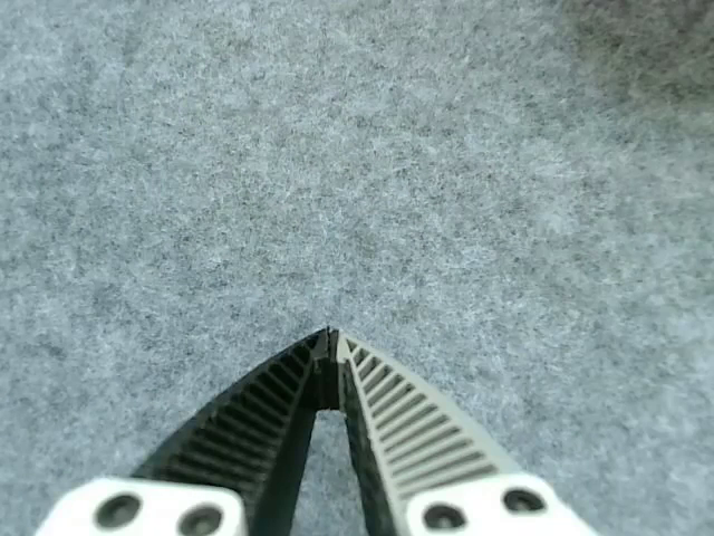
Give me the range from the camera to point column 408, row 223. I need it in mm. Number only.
140
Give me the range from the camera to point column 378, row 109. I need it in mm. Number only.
145
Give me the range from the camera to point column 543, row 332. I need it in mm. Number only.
134
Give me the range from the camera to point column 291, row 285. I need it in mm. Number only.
141
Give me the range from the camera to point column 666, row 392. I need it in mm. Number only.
129
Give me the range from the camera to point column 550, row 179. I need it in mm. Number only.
138
